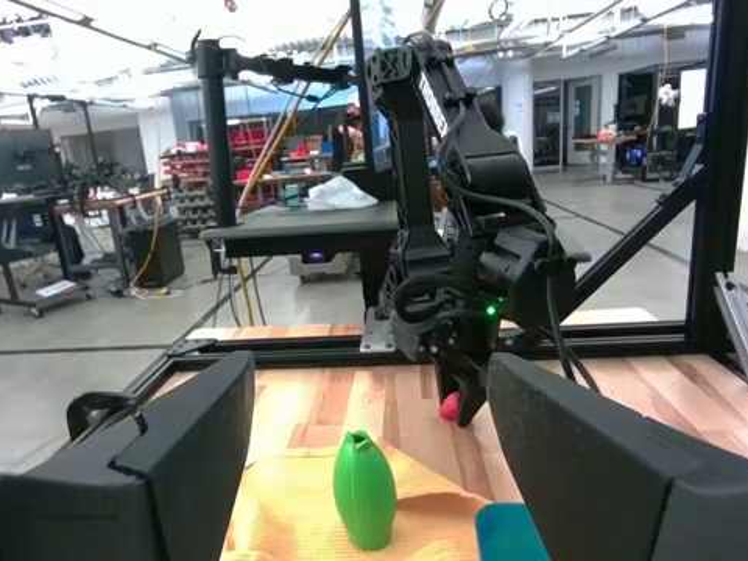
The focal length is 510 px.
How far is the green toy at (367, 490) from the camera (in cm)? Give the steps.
Actual size ≈ 4.7 cm
Edge pixels: (334, 490), (395, 490)
Size in the image = 395 − 334 = 61 px
Depth = focal length × actual size / size in the image = 510 × 4.7 / 61 = 39.3 cm
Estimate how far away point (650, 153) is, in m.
4.708
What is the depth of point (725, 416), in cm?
51.0
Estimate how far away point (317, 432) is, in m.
0.570
